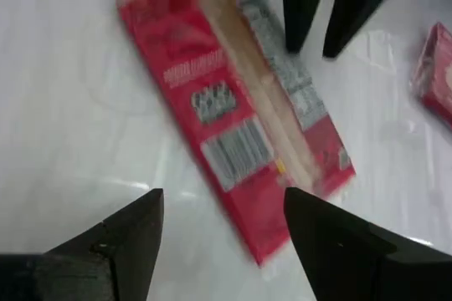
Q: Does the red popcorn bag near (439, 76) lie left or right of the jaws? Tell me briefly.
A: From what I can see, right.
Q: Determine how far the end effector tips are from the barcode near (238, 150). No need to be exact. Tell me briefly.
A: 2 in, roughly.
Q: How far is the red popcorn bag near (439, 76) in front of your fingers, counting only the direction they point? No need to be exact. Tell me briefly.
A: About 8 in along the axis.
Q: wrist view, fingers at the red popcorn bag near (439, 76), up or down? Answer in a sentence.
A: Head up to aim at the red popcorn bag near (439, 76).
